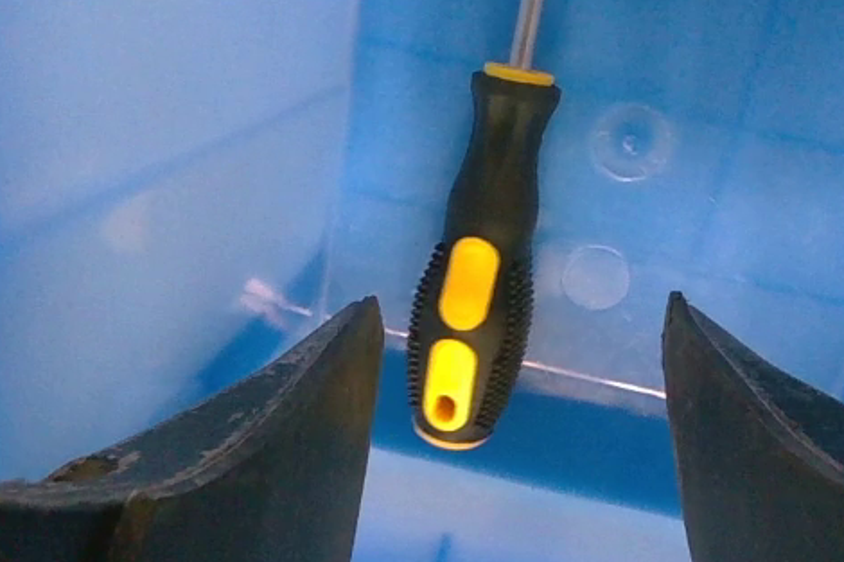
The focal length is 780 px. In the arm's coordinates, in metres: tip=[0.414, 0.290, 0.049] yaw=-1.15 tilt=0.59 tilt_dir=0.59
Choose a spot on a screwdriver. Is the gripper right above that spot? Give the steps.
Screwdriver: at (473, 307)
Going straight down, the gripper lands at: (531, 286)
Error right in the image ≈ -0.012 m
Error up in the image ≈ -0.002 m
Image right, in the arm's axes = (cos(yaw), sin(yaw)) = (cos(-1.15), sin(-1.15)) = (0.408, -0.913)
Image up, in the arm's axes = (-sin(yaw), cos(yaw)) = (0.913, 0.408)
Move = error right × image right + error up × image up = -0.012 × (0.408, -0.913) + (-0.002) × (0.913, 0.408) = (-0.007, 0.010) m
Target = tip + move = (0.414, 0.290) + (-0.007, 0.010) = (0.407, 0.300) m
Length of the move = √((-0.007)² + 0.010²) = 0.012 m
Lined up (within 0.02 m)? 0.012 < 0.02, so yes
